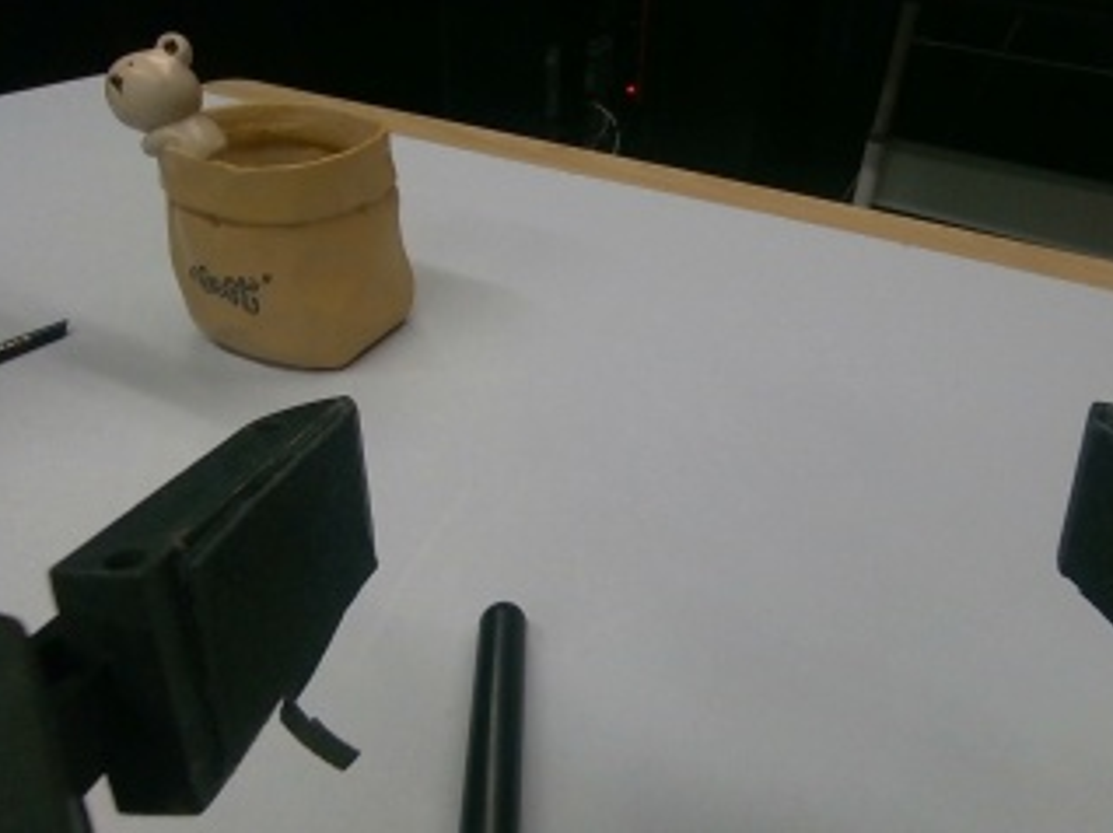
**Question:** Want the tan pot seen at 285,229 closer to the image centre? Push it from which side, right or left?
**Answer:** Left

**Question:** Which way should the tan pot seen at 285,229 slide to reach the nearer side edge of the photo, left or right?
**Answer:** Left

